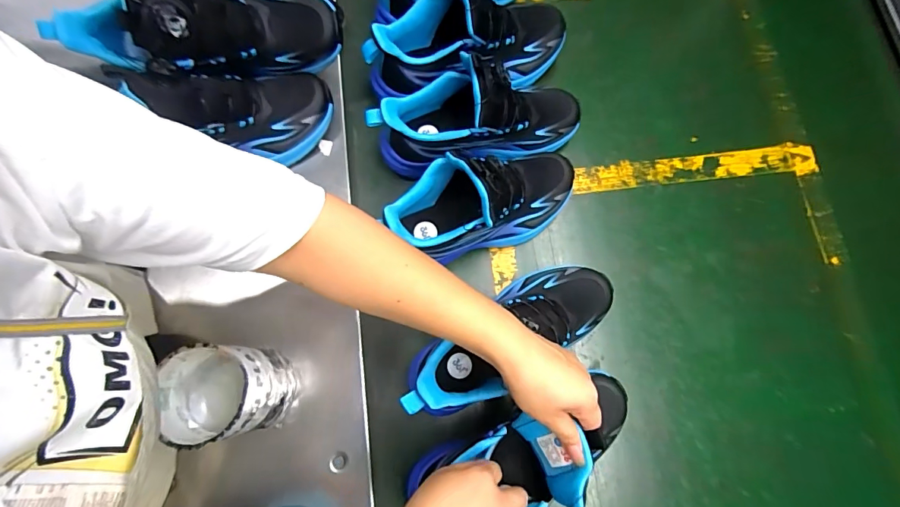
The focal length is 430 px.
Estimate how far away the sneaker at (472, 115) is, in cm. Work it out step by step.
Opposite edges: (379, 143), (579, 103)
Real span across the view ≈ 23.6 cm
Span in pixels = sqrt((579 - 379)^2 + (143 - 103)^2) = 204 px
Distance = focal length * real span / span in pixels = 430 * 23.6 / 204 = 49.7 cm
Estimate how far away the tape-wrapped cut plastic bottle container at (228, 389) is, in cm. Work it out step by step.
Opposite edges: (158, 392), (299, 392)
Real span across the view ≈ 13.7 cm
Span in pixels = 299 - 158 = 141 px
Distance = focal length * real span / span in pixels = 430 * 13.7 / 141 = 41.8 cm
